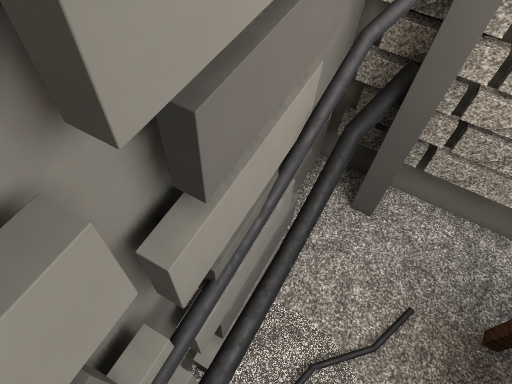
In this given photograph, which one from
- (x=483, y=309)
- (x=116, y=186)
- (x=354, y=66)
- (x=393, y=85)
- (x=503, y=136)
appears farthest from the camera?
(x=483, y=309)

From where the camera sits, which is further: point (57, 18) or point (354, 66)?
point (354, 66)

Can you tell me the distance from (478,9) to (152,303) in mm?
1198

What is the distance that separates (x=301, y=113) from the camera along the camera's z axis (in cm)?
81.9

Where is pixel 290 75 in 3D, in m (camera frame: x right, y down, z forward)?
(0.058, -0.196, 0.620)

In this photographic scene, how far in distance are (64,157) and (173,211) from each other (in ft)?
0.65

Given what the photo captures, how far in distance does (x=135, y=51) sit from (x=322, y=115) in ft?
2.23

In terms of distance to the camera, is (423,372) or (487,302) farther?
(487,302)

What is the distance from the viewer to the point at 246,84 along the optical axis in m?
0.47

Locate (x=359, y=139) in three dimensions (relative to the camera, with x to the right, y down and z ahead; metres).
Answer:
(0.449, -0.228, 1.599)

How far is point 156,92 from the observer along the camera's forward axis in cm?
30.5

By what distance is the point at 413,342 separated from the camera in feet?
5.48

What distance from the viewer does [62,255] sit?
289 millimetres

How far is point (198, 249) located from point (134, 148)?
0.19m

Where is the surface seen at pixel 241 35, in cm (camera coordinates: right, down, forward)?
(-1.8, -19.5, 45.8)

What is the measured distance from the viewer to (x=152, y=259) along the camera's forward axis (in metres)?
0.52

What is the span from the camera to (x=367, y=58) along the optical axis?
1.55 m

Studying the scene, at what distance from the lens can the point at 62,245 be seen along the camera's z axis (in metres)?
0.29

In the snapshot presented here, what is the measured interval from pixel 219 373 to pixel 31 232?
1.09 m

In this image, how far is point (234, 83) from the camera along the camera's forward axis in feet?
1.43

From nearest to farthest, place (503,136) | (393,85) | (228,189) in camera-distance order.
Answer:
(228,189), (393,85), (503,136)

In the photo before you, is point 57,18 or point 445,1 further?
point 445,1

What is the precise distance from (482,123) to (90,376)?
162.9cm
